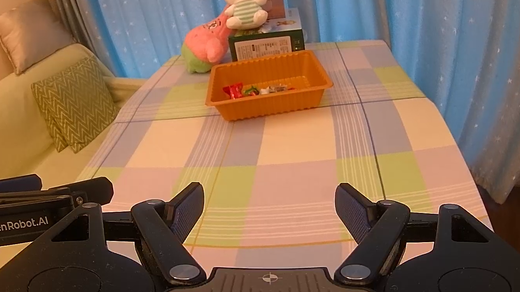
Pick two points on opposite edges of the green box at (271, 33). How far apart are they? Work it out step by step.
Actual span ≈ 20.3 cm
Edges: (228, 41), (301, 28)
Apparent span = √((301 - 228)² + (41 - 28)²) = 74 px
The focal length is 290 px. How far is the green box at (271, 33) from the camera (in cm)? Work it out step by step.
Distance from the camera = focal length · actual span / apparent span = 290 · 20.3 / 74 = 79.6 cm
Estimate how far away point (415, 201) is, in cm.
41.2
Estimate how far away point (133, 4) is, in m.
1.311
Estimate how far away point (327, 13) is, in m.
1.042
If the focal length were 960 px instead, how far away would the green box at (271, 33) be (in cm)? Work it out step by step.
Distance from the camera = focal length · actual span / apparent span = 960 · 20.3 / 74 = 263.4 cm
